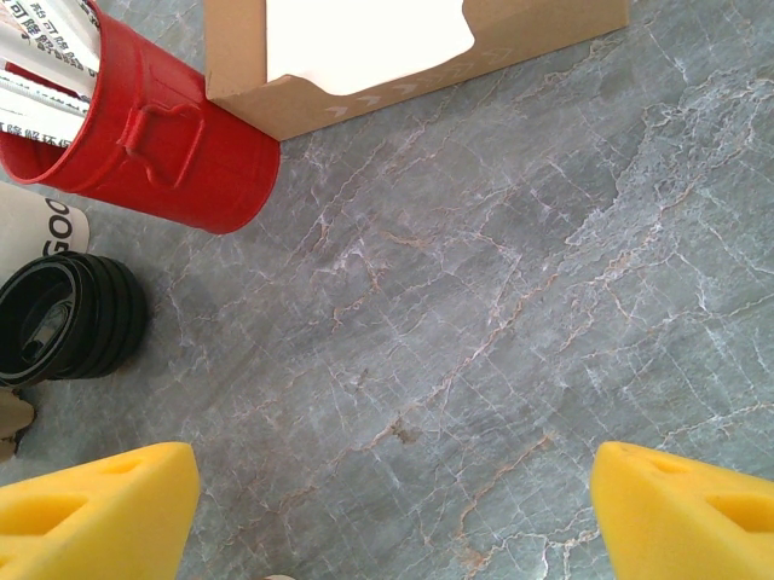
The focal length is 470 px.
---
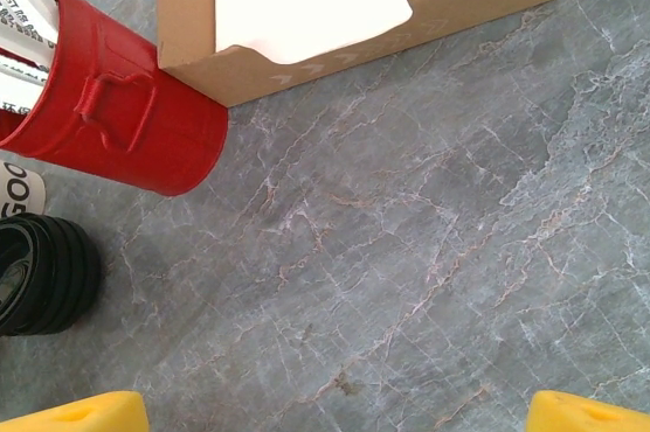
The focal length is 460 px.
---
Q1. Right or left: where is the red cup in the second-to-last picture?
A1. left

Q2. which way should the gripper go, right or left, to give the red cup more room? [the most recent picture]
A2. right

